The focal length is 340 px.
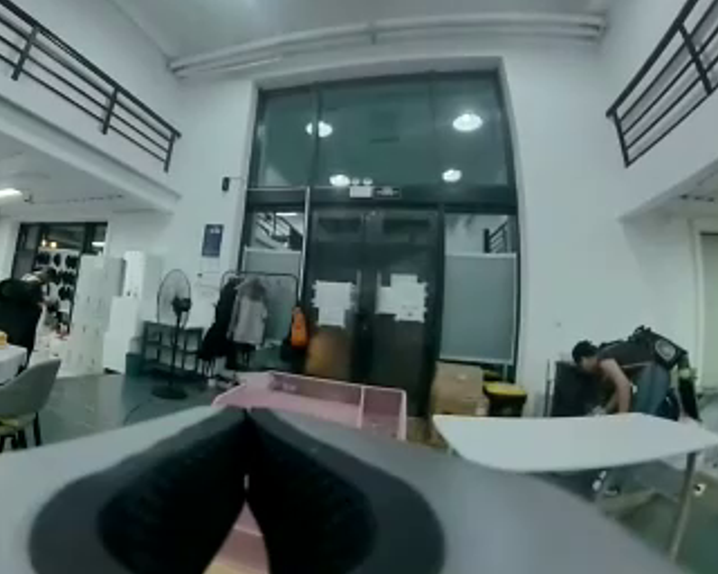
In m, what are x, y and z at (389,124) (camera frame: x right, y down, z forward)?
(0.499, -2.182, 4.413)

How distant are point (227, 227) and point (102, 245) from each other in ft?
8.649

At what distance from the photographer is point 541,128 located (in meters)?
3.893

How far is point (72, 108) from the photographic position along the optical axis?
2425mm

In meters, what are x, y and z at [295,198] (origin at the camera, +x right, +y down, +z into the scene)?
(-0.815, -1.175, 4.343)

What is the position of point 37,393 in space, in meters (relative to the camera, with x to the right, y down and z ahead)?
(-1.353, 0.540, 1.033)

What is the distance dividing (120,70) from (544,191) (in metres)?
5.441

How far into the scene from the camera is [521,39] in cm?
397.2

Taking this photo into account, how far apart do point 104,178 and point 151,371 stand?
2622 mm

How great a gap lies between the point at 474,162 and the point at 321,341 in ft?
9.718

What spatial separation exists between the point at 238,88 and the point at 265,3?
133.6cm

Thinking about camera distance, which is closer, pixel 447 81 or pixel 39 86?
pixel 39 86

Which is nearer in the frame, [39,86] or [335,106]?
[39,86]

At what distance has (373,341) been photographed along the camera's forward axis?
13.561 feet

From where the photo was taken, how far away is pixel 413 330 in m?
4.106

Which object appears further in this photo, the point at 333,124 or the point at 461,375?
the point at 333,124

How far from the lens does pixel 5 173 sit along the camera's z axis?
255.0 cm

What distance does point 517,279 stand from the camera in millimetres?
4101

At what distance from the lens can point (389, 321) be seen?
4138 mm

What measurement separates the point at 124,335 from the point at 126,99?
3157 millimetres

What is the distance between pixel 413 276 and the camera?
415.6 cm
